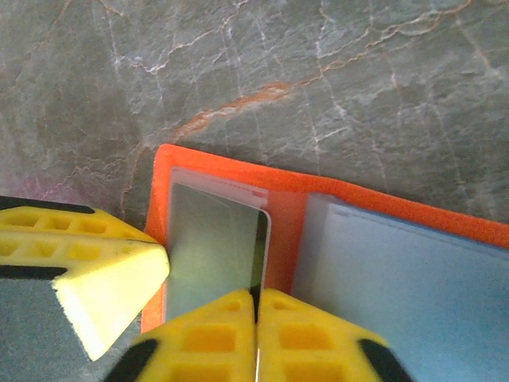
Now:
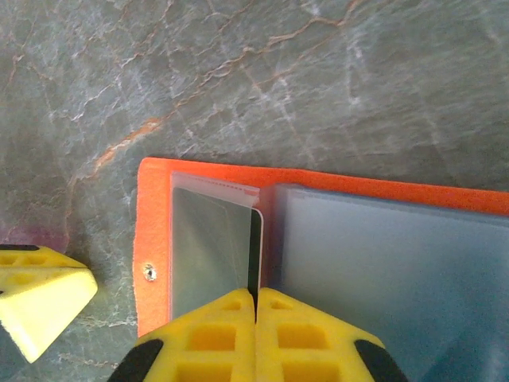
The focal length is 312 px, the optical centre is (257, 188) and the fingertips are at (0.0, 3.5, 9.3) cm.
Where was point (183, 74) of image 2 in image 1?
[341, 25]
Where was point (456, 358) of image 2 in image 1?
out of view
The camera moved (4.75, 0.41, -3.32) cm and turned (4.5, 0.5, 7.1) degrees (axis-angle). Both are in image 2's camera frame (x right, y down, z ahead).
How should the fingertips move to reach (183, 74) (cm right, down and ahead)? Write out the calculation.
Match in image 1: (341, 25)
Lens distortion: small
With the camera's turn undone = (341, 25) rotated by (-4.5, -0.5, -7.1) degrees = (317, 47)
Disparity in x = 317 - 183 = 134 px
Pixels from centre = 317 - 257 = 60 px
Depth = (focal length * move right - pixels from centre * move ahead) / disparity = (312 * 4.75 - 60 * (-3.32)) / 134 = (1482 - (-199.2)) / 134 = 1681.2 / 134 = 12.5 cm
Right of the camera = (x - centre x) * depth / focal length = (183 - 257) * 12.5 / 312 = -3.0 cm
Down from the camera = (y - centre y) * depth / focal length = (74 - 188) * 12.5 / 312 = -4.6 cm
From the fingertips = (right, down, depth) - fingertips = (-3.0, -4.6, 12.5) - (0.0, 3.5, 9.3) = (-3.0, -8.1, 3.2) cm
Between the fingers? no
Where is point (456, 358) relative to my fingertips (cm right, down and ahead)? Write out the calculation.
Match in image 1: out of view, so can't triangulate
Depth by eye ~ 7.6 cm
Right of the camera = (x - centre x) * depth / focal length = (456 - 257) * 7.6 / 312 = 4.8 cm
Down from the camera = (y - centre y) * depth / focal length = (358 - 188) * 7.6 / 312 = 4.1 cm
From the fingertips = (right, down, depth) - fingertips = (4.8, 4.1, 7.6) - (0.0, 3.5, 9.3) = (4.8, 0.6, -1.7) cm
Between the fingers? maybe
